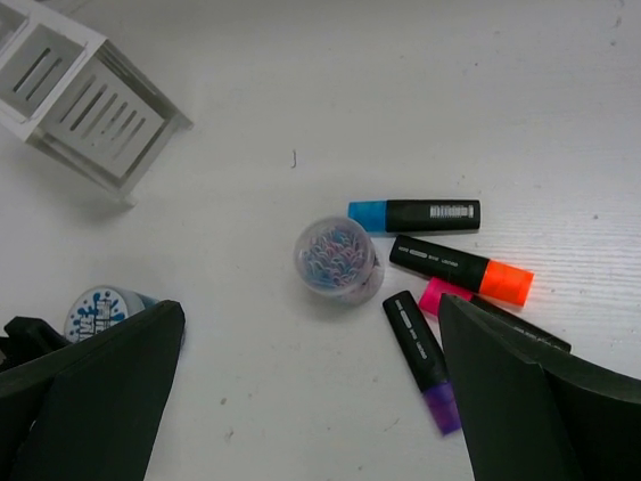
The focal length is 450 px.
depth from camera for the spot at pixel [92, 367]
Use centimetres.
~9 centimetres

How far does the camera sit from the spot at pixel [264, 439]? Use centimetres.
~35 centimetres

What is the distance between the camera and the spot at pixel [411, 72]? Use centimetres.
~42 centimetres

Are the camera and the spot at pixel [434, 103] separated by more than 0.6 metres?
nope

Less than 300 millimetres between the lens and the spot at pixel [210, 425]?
nope

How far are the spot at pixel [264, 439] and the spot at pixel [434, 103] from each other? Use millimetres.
~319 millimetres

